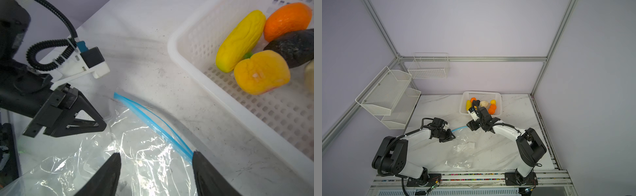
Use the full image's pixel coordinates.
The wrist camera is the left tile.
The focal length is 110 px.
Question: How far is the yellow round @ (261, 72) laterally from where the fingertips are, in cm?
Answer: right: 15.6 centimetres

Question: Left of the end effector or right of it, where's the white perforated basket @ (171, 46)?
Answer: right

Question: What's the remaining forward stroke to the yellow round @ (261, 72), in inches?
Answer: 3.6 inches

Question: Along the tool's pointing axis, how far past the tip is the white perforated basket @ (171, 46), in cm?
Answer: 10.9 centimetres

